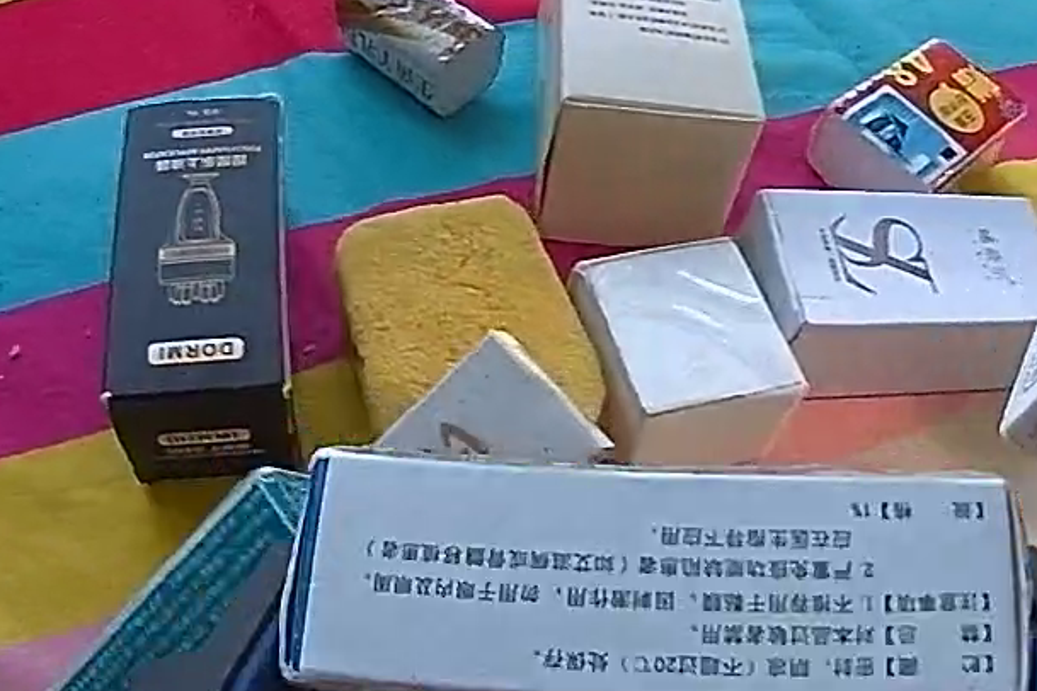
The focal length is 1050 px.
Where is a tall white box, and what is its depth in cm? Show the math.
Pixel: (646, 72)
Edge pixels: (543, 70), (755, 74)
Apparent size = sqrt((755 - 543)^2 + (74 - 70)^2) = 212 px
Actual size ≈ 5.3 cm
Distance from the camera = focal length * actual size / apparent size = 1050 * 5.3 / 212 = 26.2 cm
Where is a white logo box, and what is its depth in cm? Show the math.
Pixel: (910, 276)
Edge pixels: (897, 193), (897, 395)
Apparent size = 395 - 193 = 202 px
Actual size ≈ 5.2 cm
Distance from the camera = focal length * actual size / apparent size = 1050 * 5.2 / 202 = 27.0 cm
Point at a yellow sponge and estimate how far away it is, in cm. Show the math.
Pixel: (467, 293)
Edge pixels: (347, 336), (571, 306)
Apparent size = sqrt((571 - 347)^2 + (336 - 306)^2) = 226 px
Actual size ≈ 4.9 cm
Distance from the camera = focal length * actual size / apparent size = 1050 * 4.9 / 226 = 22.8 cm
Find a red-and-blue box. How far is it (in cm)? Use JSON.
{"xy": [918, 123], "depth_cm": 29.9}
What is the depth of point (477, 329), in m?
0.22
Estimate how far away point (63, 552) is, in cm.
19.8
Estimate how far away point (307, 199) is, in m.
0.27
